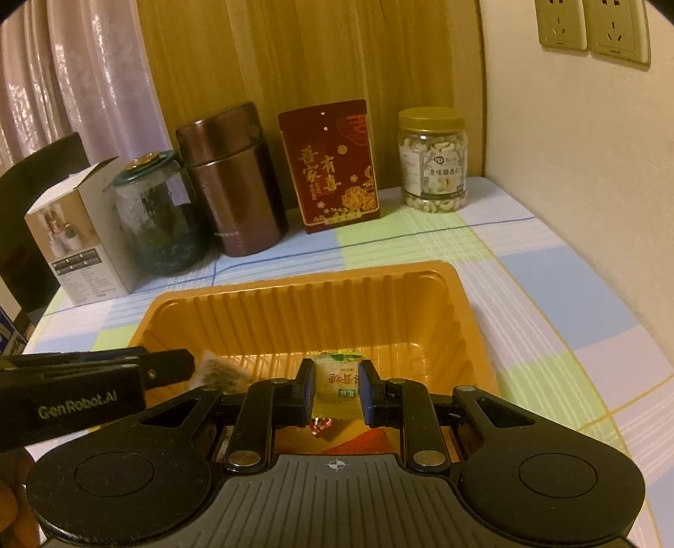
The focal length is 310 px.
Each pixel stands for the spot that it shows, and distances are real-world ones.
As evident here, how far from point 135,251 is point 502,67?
0.609 meters

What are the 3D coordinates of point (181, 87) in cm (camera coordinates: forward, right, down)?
(33.8, -21.9, -28.8)

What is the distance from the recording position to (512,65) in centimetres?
31.1

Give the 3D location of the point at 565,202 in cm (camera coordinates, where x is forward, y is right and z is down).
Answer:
(31.5, 29.5, -11.4)

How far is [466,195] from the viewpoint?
1.380 feet

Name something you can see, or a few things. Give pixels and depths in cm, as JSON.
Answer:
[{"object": "brownish snack", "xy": [221, 371], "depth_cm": 22.2}]

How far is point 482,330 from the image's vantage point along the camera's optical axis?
0.849 ft

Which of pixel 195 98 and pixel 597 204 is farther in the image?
pixel 195 98

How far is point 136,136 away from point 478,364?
1.430 m

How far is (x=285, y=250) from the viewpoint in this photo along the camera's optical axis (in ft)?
1.332

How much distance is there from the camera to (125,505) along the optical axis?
0.036 metres

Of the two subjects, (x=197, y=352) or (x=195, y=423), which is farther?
(x=197, y=352)

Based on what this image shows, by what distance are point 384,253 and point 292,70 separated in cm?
28.6

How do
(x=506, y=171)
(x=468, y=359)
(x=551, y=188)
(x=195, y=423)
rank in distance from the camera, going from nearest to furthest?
(x=195, y=423)
(x=468, y=359)
(x=551, y=188)
(x=506, y=171)

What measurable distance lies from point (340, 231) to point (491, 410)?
36.0 centimetres

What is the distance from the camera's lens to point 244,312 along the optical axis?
0.259 m

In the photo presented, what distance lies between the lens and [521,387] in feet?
0.685

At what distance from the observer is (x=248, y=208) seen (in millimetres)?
379
